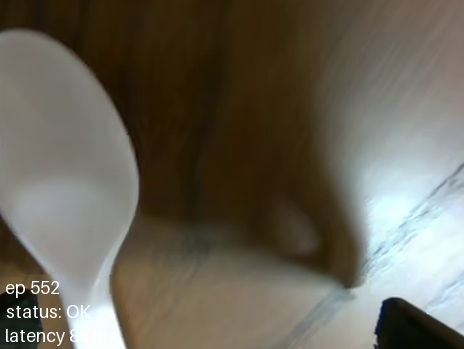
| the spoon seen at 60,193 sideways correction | 3.5 cm left |
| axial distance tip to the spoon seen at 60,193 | 1.4 cm |
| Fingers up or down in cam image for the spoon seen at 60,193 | Up |
